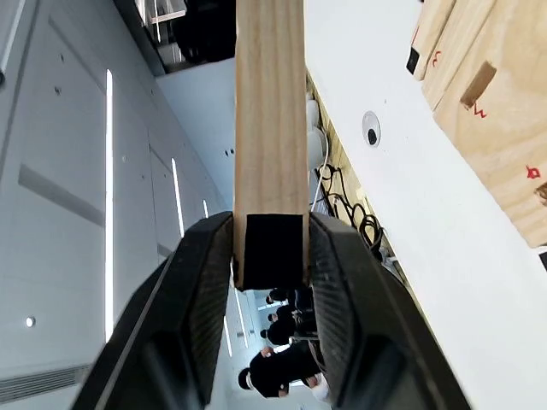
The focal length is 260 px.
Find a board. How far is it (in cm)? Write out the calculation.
Position in the image: (270, 202)
Edges: (236, 144), (306, 144)
Size in pixels = 306 - 236 = 70 px
Physical size ~ 2.7 cm
Depth = focal length * physical size / size in pixels = 260 * 2.7 / 70 = 10.0 cm
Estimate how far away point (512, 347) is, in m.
0.25
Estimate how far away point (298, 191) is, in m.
0.10
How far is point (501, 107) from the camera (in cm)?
17.7
